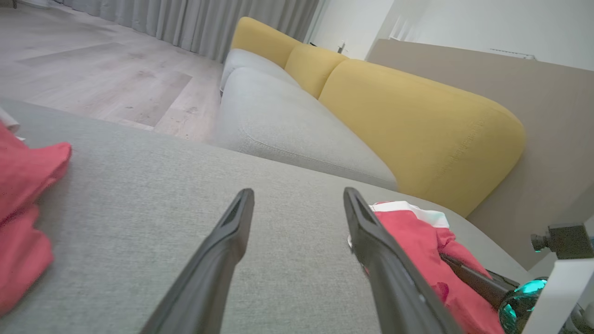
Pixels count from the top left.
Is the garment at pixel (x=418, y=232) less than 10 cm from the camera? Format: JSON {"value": false}
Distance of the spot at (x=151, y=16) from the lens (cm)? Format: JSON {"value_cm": 264.4}
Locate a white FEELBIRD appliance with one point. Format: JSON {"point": null}
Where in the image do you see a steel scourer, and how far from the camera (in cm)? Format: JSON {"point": null, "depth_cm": null}
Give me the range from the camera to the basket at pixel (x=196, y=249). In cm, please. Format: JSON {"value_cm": null}
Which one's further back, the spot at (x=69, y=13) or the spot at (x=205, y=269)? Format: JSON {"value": "spot at (x=69, y=13)"}
